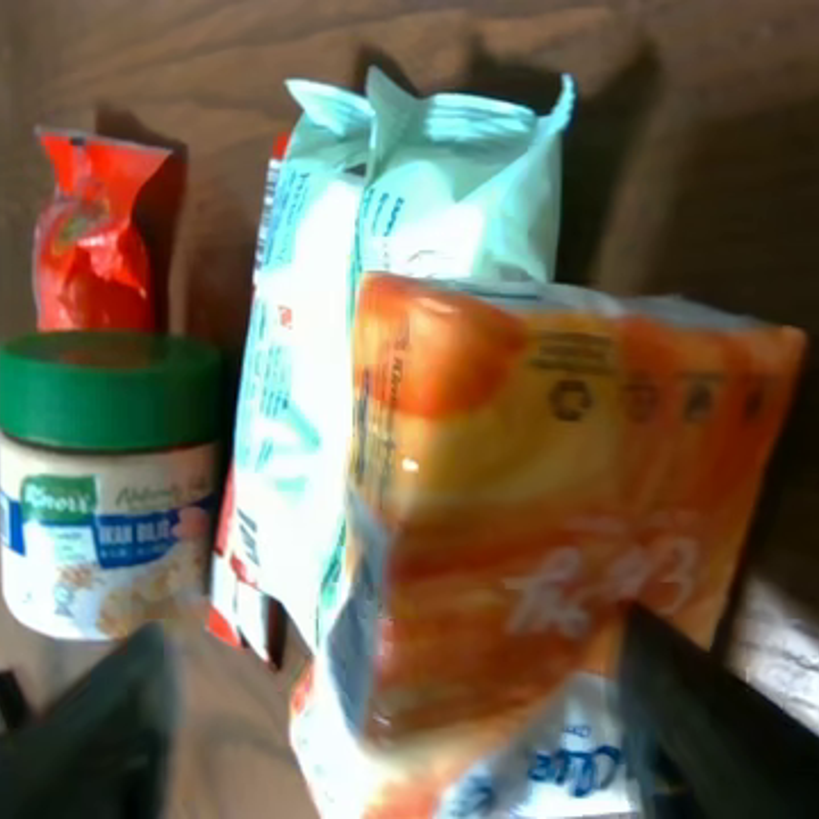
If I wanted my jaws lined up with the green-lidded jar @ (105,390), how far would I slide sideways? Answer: 74 mm left
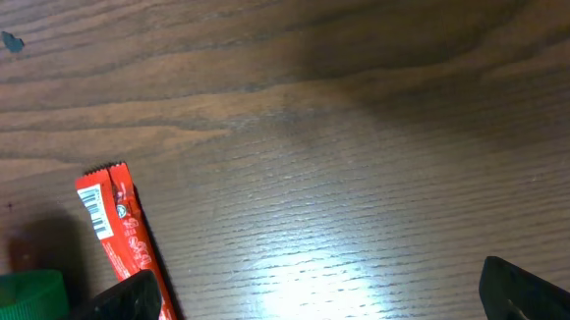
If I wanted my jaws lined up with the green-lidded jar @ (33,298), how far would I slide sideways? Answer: 155 mm left
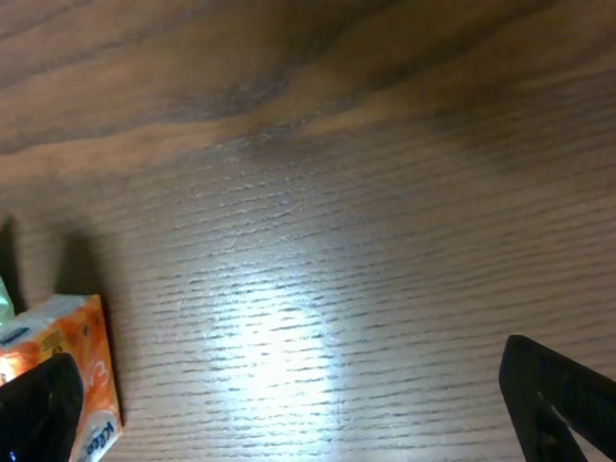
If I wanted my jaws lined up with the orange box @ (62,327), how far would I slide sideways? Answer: 83 mm left
